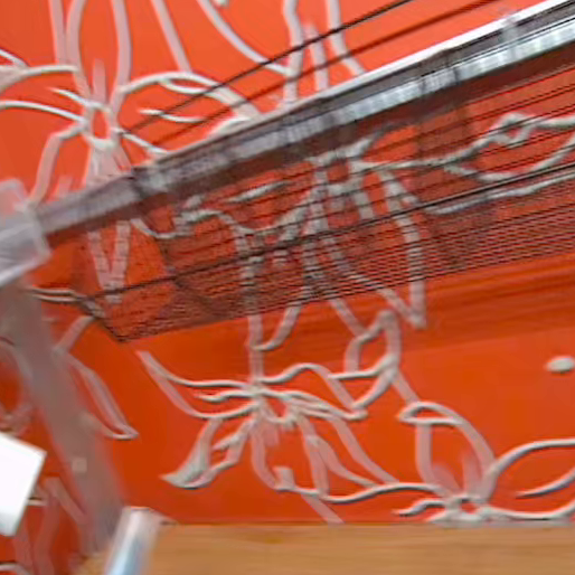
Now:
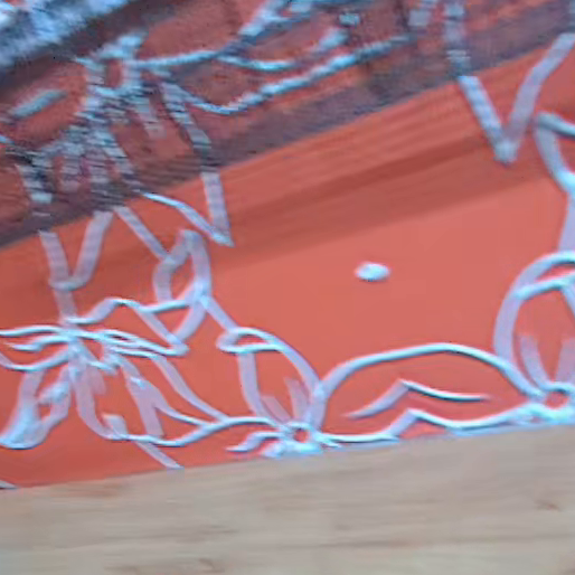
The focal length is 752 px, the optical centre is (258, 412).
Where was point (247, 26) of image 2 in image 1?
[477, 142]
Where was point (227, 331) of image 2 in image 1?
[409, 404]
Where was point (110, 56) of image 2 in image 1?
[341, 157]
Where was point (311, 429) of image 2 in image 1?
[479, 501]
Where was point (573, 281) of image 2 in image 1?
out of view
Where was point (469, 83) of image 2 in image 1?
out of view
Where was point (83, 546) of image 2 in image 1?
out of view
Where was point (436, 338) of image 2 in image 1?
out of view
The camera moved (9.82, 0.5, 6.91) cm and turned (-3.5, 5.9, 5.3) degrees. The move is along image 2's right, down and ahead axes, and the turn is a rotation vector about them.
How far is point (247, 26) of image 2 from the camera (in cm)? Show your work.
In image 1: (477, 142)
Lens distortion: small, but non-square pixels can throw off triangulation
Depth by eye ≈ 53.3 cm
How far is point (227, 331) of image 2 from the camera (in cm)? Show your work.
In image 1: (409, 404)
Lens distortion: small
With the camera's turn undone = (409, 404) rotated by (3.5, -5.9, -5.3) degrees = (327, 348)
Parallax in x = 327 − 227 = 100 px
Pixels from centre = 327 − 258 = 69 px
Depth = (focal length × move right − pixels from centre × move ahead) / parallax = (752 × 9.82 − 69 × 6.91) / 100 = (7384.64 − 476.79) / 100 = 6907.85 / 100 = 69.1 cm
